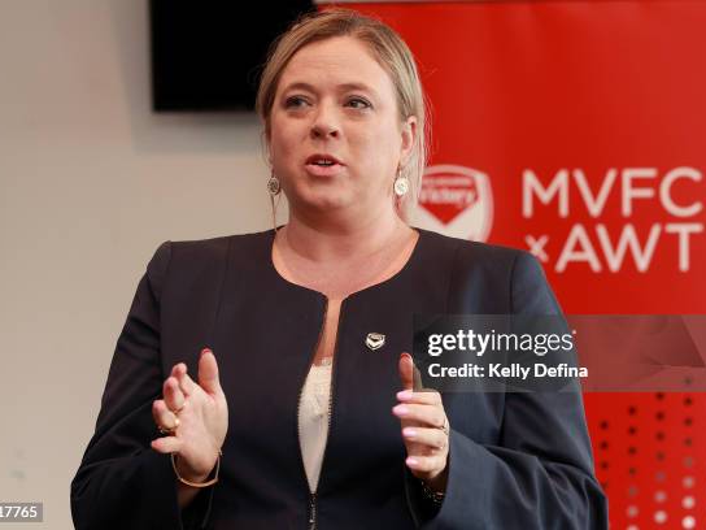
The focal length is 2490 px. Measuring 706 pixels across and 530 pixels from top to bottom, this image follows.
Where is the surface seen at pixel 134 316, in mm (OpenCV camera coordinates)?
(-375, 88, 4276)

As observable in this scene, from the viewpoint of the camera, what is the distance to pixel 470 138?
23.0ft

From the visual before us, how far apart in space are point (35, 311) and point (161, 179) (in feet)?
1.78

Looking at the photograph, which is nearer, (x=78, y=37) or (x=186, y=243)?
(x=186, y=243)

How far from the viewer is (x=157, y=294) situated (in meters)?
4.29

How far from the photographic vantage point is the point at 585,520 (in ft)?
12.9

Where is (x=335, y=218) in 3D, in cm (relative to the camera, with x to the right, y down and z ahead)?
(-3, -8, 432)

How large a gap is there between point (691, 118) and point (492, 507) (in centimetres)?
332

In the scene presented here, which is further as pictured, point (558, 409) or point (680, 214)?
point (680, 214)

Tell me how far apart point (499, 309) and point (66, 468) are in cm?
353

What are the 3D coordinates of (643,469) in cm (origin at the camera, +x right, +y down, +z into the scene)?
(79, 56, 682)

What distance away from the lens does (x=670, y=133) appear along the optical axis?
22.5 feet

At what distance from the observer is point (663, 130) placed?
22.6 feet

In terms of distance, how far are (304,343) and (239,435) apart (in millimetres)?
235

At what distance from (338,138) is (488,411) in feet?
1.83

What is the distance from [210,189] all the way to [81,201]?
0.39m

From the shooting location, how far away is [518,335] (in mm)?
4021

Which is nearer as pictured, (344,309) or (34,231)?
(344,309)

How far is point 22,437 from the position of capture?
7.39 m

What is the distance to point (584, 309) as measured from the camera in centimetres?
685

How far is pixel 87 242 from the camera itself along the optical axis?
741cm
